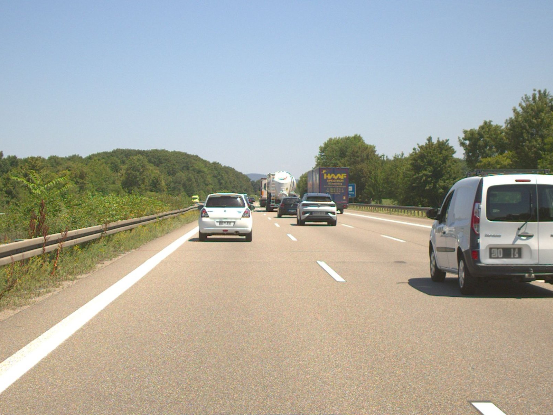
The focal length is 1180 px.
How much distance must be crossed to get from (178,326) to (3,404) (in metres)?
5.08

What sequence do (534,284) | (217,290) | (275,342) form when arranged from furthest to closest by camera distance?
(217,290) → (534,284) → (275,342)

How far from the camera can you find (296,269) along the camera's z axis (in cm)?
2384

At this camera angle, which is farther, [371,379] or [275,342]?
[275,342]

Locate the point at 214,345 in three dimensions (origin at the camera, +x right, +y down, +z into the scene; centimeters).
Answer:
(-63, 138, 1193)

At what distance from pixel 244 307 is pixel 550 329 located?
4.20 metres

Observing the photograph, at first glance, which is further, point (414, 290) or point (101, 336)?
point (414, 290)

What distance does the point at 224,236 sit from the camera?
35934 millimetres

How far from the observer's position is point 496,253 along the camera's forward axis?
1633 centimetres

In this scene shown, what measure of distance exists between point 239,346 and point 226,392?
262 cm

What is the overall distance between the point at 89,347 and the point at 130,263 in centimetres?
1391

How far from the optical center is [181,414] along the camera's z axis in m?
8.25

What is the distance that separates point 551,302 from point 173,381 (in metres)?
8.74

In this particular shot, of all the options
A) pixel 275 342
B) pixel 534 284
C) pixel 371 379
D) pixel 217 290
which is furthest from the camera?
pixel 217 290

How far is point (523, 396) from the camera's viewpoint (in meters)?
9.08

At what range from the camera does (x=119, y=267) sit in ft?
79.5

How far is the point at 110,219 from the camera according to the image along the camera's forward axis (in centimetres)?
3023

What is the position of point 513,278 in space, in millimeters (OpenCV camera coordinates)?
(3200, 952, 16038)

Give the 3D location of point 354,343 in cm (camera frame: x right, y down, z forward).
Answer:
(81, 140, 1228)

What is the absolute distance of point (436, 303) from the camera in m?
16.7

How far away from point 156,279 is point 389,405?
12.7 meters

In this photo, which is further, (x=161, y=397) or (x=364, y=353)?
(x=364, y=353)

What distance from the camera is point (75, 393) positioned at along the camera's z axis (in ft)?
29.4
